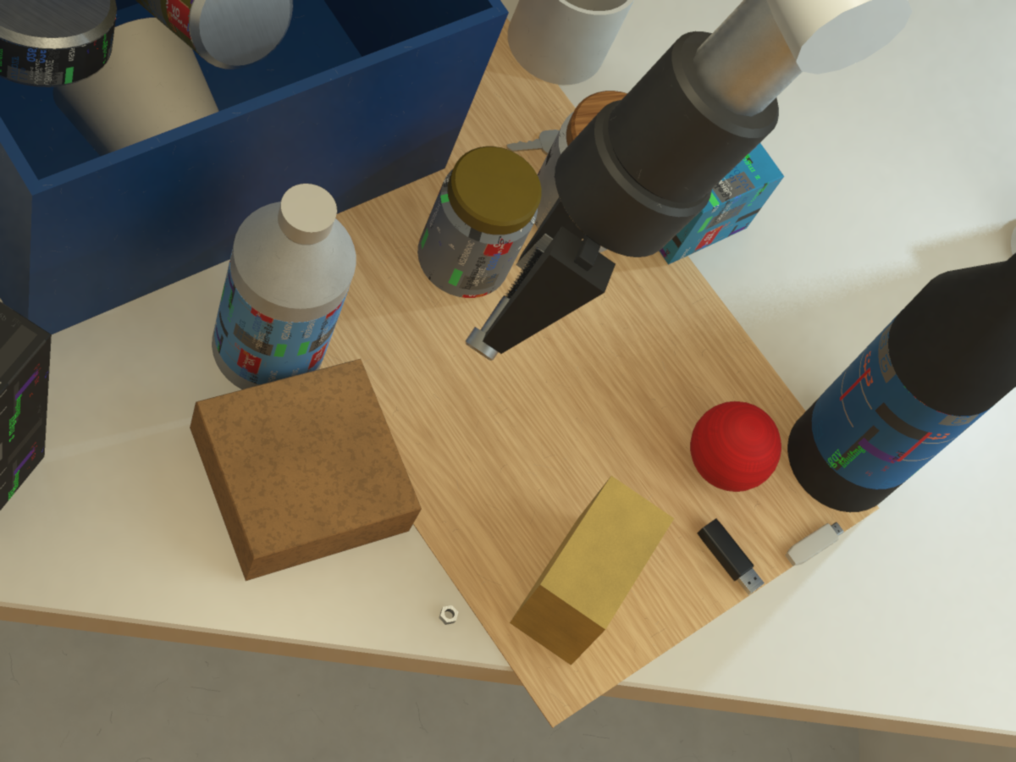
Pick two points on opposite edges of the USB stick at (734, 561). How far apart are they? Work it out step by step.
True size ≈ 4.9 cm
Edge pixels: (706, 525), (756, 588)
Size in the image = √((756 − 706)² + (588 − 525)²) = 80 px
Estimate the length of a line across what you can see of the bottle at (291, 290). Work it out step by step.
True size ≈ 6.7 cm
Edge pixels: (226, 275), (343, 302)
Size in the image = √((343 − 226)² + (302 − 275)²) = 120 px
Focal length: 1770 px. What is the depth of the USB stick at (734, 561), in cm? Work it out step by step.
Distance from the camera = focal length × true size ÷ size in the image = 1770 × 4.9 ÷ 80 = 108.4 cm
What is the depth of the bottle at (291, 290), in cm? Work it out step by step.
Distance from the camera = focal length × true size ÷ size in the image = 1770 × 6.7 ÷ 120 = 98.8 cm
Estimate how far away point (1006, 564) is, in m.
1.155
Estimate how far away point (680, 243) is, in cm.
116.6
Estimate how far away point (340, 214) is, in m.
1.142
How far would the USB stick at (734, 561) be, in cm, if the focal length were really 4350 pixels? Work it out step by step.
Distance from the camera = focal length × true size ÷ size in the image = 4350 × 4.9 ÷ 80 = 266.4 cm
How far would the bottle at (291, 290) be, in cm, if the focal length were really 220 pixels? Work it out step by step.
Distance from the camera = focal length × true size ÷ size in the image = 220 × 6.7 ÷ 120 = 12.3 cm
